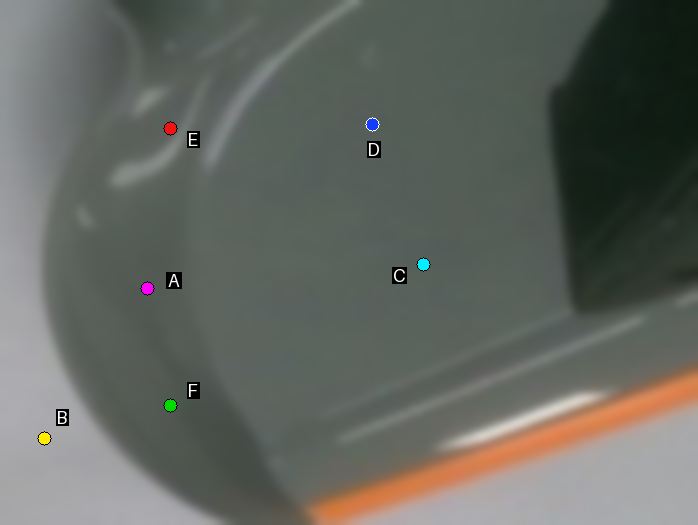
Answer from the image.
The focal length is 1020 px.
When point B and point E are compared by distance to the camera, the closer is point E.
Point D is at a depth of 0.193 m.
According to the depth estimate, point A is 0.218 m from the camera.
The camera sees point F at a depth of 0.228 m.
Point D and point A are 0.062 m apart.
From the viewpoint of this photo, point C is 0.214 m away.
